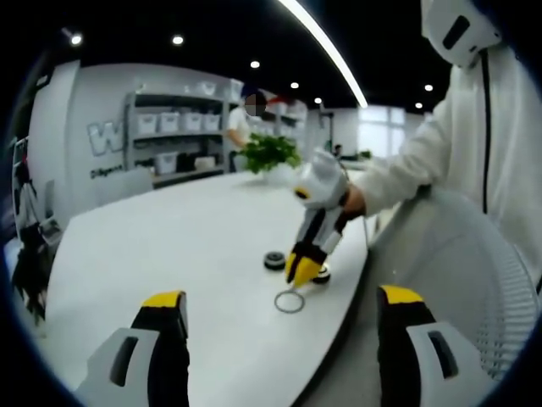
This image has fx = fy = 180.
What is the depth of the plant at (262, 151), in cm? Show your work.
True size ≈ 29.2 cm
Edge pixels: (243, 155), (294, 147)
Size in pixels = √((294 - 243)² + (155 - 147)²) = 52 px
Distance from the camera = focal length × true size / size in pixels = 180 × 29.2 / 52 = 101.1 cm
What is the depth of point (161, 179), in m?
1.894
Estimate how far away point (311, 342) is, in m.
0.174
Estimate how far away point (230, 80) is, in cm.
236.4
